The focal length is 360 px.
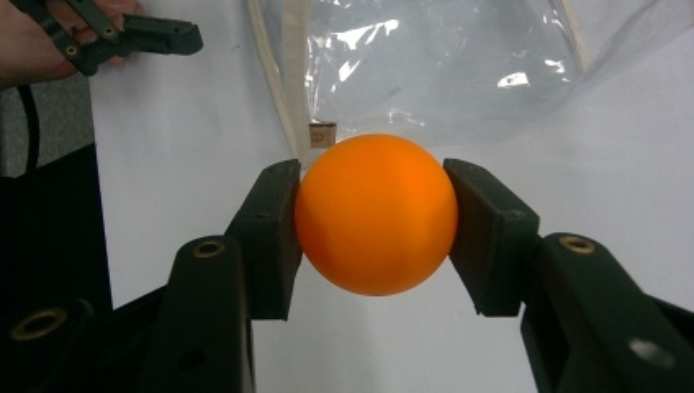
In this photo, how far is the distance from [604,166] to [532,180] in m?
0.053

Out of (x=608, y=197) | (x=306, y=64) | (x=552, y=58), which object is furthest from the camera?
(x=552, y=58)

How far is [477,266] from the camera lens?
85 millimetres

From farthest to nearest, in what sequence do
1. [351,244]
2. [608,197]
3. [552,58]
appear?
[552,58] → [608,197] → [351,244]

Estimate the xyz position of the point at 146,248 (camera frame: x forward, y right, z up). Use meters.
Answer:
(0.271, -0.153, -0.039)

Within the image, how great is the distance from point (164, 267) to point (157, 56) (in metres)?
0.180

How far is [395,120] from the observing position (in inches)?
10.89

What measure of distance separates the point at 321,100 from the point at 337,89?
1.6cm

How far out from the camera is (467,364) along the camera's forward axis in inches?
9.43

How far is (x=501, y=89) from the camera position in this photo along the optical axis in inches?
10.82

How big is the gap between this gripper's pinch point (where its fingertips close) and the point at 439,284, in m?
0.159

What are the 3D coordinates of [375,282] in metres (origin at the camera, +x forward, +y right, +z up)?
(0.089, 0.008, -0.021)

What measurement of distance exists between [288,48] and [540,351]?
0.470 ft

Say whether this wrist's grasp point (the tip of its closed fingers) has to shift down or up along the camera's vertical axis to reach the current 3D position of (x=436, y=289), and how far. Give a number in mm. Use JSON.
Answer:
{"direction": "down", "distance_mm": 56}

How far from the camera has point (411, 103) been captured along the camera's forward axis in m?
0.278

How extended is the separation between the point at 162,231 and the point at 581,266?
0.277 meters

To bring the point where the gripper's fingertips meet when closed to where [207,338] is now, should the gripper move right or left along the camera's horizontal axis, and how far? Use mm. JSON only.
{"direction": "left", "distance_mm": 30}

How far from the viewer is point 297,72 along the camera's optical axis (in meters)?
0.168

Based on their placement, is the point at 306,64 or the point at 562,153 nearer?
the point at 306,64

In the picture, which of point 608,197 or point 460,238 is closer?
point 460,238

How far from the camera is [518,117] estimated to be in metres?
0.270

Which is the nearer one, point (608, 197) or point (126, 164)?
point (608, 197)

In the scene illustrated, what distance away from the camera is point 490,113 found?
27.2 cm

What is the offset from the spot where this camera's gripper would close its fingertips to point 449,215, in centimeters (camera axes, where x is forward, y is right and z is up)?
(-2.1, 1.8, 0.4)

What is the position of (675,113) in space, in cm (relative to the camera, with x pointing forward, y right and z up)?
(26.1, 24.4, 6.2)

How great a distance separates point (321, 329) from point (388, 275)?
0.592ft

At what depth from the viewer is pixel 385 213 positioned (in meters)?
0.085
